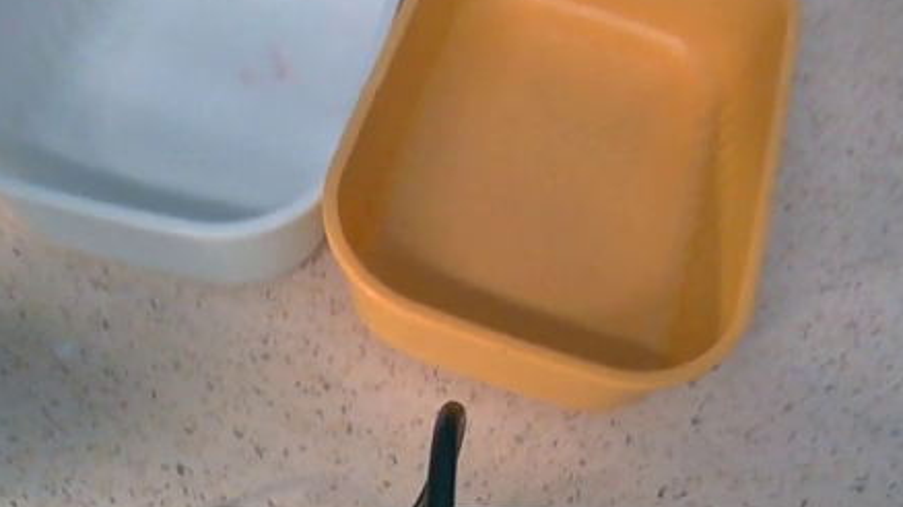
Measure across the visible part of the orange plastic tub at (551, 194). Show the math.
True span ~ 16.1 cm
Opposite edges: (374, 76), (769, 207)
Span in pixels = sqrt((769 - 374)**2 + (207 - 76)**2) = 416 px
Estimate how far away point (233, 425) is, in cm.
32.8
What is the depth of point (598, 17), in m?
0.416
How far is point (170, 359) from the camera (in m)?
0.336
